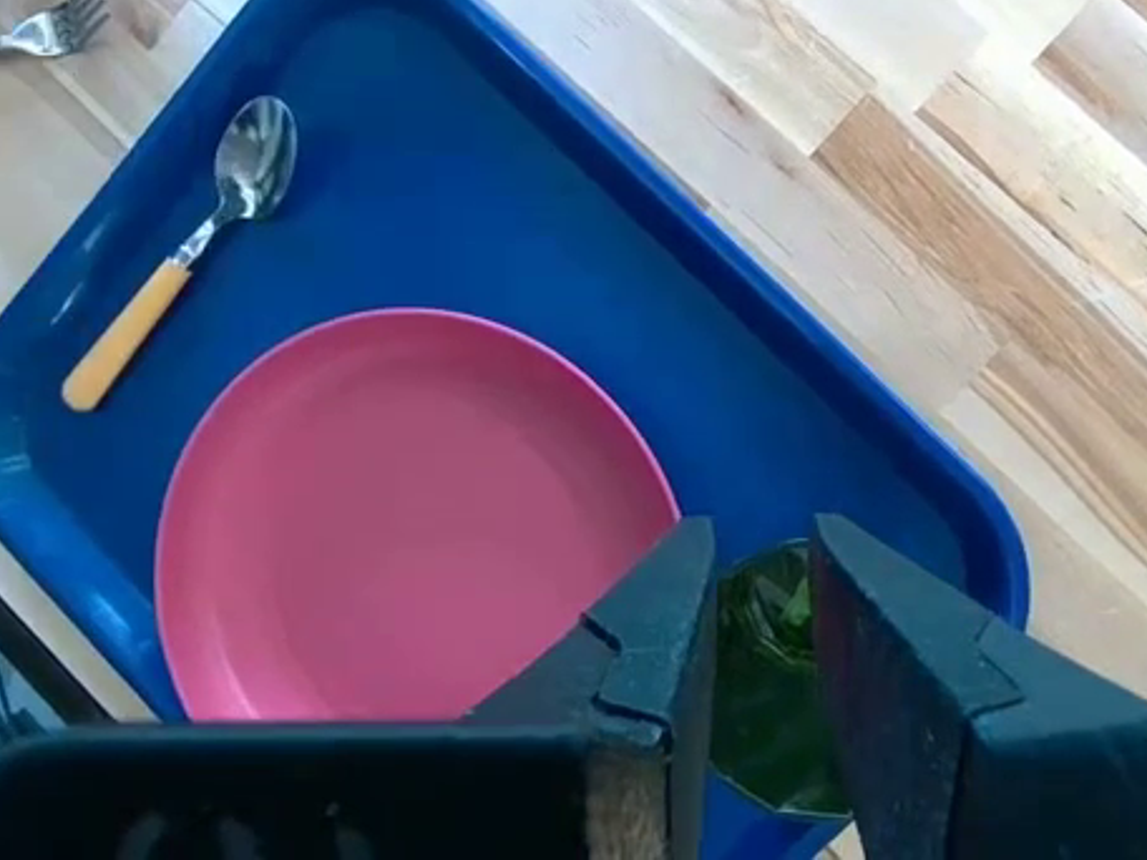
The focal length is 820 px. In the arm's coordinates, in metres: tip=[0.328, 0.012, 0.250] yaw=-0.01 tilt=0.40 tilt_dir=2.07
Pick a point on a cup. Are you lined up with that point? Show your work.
Cup: at (765, 687)
Spot straight below the gripper: (834, 444)
Offset right in the picture ≈ -0.028 m
Offset up in the picture ≈ -0.104 m
Picture right, in the arm's axes = (cos(yaw), sin(yaw)) = (cos(-0.01), sin(-0.01)) = (1.000, -0.010)
Picture up, in the arm's axes = (-sin(yaw), cos(yaw)) = (0.010, 1.000)
Move = offset right · picture right + offset up · picture up = -0.028 · (1.000, -0.010) + (-0.104) · (0.010, 1.000) = (-0.029, -0.104) m
Target = tip + move = (0.328, 0.012) + (-0.029, -0.104) = (0.299, -0.092) m
Distance to move = √((-0.029)² + (-0.104)²) = 0.108 m
Lined up (within 0.02 m)? 0.108 ≥ 0.02, so no
